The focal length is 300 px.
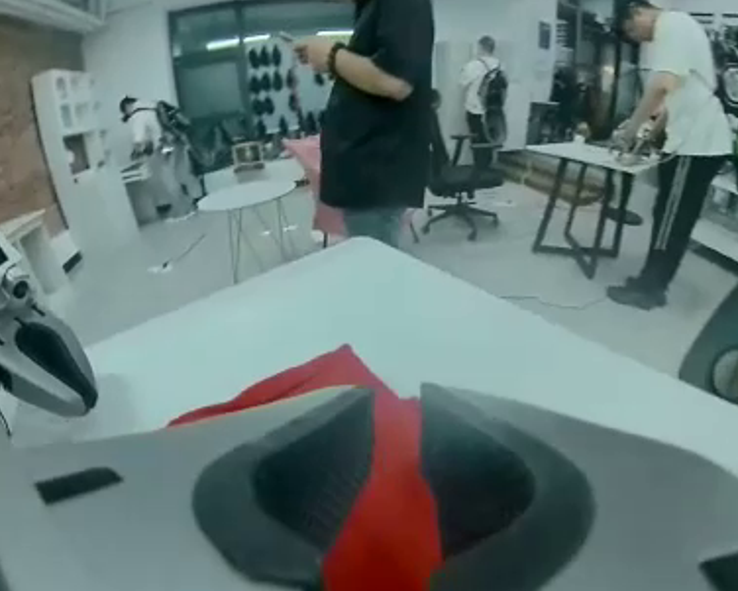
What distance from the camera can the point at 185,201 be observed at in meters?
3.336

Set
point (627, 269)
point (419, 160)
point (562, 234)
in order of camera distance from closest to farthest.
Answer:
point (419, 160)
point (627, 269)
point (562, 234)

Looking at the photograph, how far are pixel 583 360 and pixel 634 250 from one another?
7.942 feet

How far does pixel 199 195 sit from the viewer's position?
11.859ft

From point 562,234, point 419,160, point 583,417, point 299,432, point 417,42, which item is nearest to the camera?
point 299,432

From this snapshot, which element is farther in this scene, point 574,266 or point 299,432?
point 574,266

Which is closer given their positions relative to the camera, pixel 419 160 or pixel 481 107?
pixel 419 160

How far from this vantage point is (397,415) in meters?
0.230

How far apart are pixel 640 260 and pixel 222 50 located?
507.3cm

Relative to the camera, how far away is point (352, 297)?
41.6cm

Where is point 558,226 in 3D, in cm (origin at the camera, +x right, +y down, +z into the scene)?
(164.0, -55.3, 221.5)

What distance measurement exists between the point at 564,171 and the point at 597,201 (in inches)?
65.93

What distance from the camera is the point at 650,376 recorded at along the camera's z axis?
0.236 metres

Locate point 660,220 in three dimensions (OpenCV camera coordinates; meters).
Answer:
(1.462, -0.315, 1.058)

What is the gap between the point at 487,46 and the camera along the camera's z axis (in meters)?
2.880

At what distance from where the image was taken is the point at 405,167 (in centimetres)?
80.2

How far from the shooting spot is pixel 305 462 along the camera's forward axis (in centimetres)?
7.5

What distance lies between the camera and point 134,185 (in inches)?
118.38

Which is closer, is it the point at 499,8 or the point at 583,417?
the point at 583,417

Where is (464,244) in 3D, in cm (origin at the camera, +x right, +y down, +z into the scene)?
(71.1, -37.1, 211.3)

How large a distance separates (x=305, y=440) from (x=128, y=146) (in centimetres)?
432.6

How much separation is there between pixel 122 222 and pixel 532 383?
148.81 inches

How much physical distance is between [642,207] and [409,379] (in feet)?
11.935
